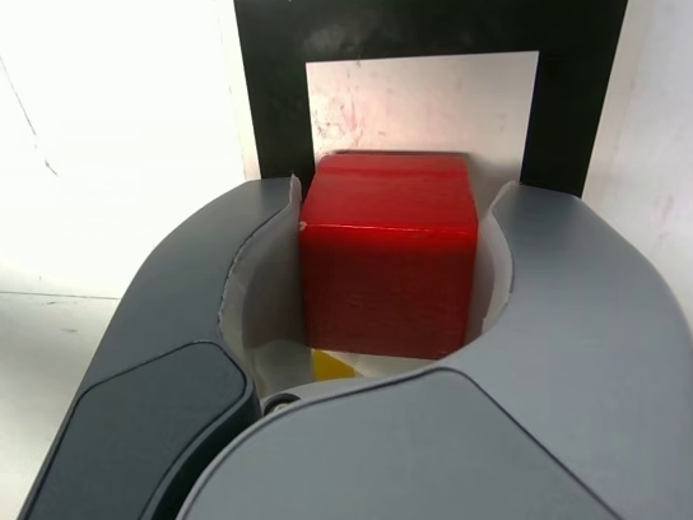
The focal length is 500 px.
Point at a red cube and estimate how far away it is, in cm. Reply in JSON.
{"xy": [387, 228], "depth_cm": 11.0}
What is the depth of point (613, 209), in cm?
14.7
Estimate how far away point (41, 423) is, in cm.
27.4
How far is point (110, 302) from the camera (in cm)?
20.8
